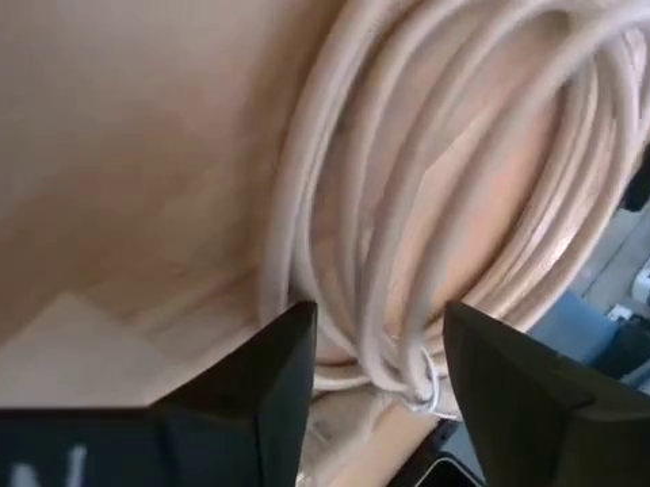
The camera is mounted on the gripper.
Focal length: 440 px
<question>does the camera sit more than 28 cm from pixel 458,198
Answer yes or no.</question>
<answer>no</answer>
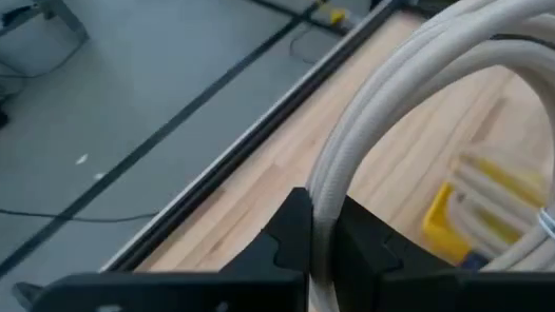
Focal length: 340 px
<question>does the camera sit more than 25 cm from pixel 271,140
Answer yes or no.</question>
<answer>yes</answer>
